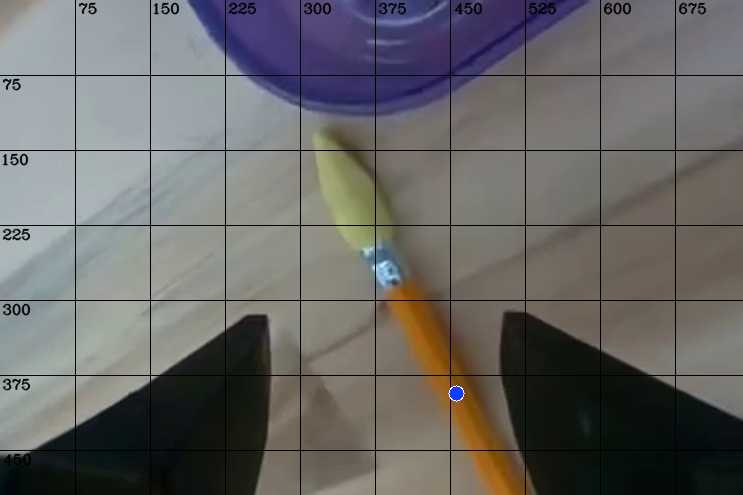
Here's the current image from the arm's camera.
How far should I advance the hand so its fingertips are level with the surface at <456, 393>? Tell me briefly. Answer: Still 2.0 centimeters.
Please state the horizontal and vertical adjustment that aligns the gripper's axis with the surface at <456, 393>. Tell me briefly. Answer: 1.6 centimeters right and 2.4 centimeters down, roughly.
